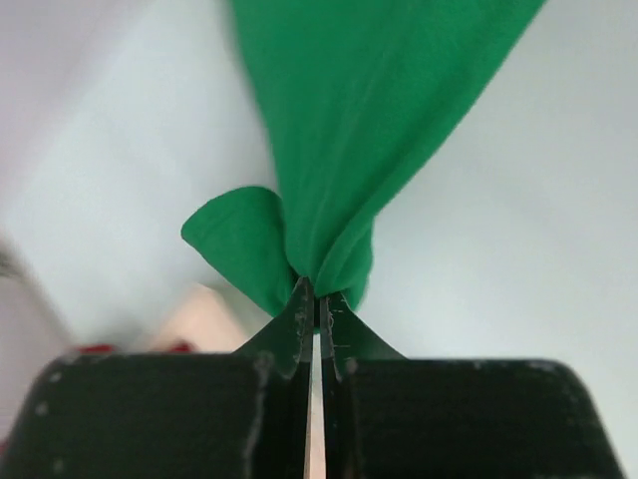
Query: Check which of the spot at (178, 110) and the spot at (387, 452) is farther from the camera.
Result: The spot at (178, 110).
